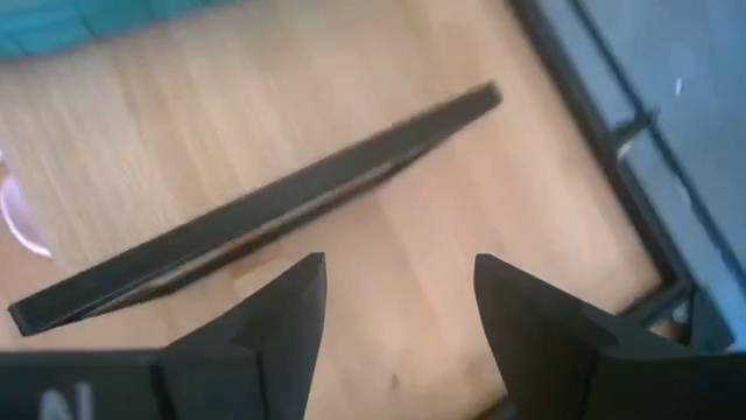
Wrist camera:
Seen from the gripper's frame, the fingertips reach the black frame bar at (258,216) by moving 2.2 inches left, 0.0 inches up and 1.7 inches forward.
